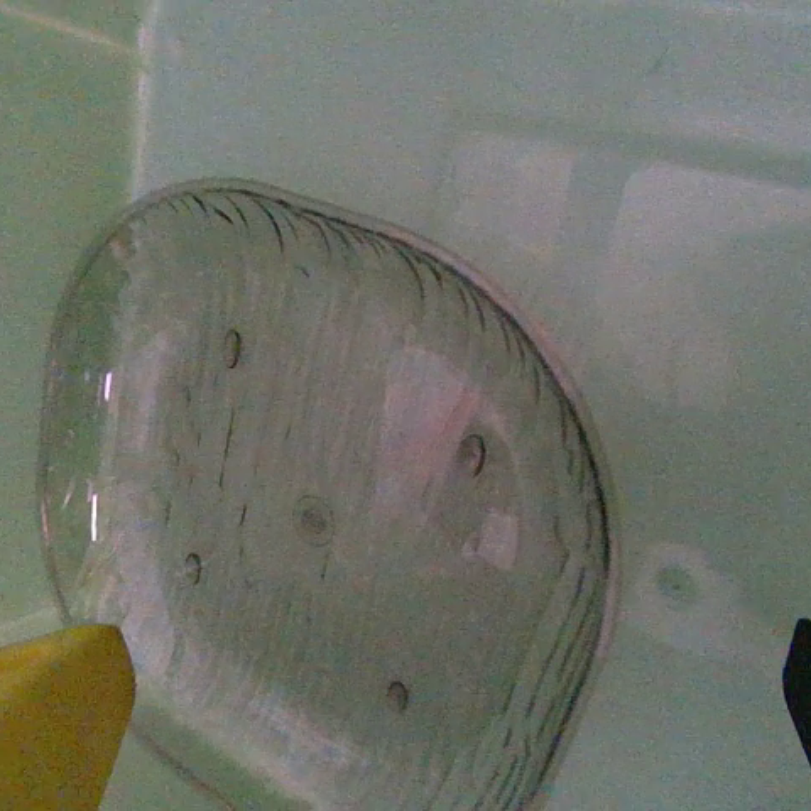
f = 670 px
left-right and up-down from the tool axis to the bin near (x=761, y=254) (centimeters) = right by 4.9; up by 4.7
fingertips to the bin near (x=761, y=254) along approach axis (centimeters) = 4.0
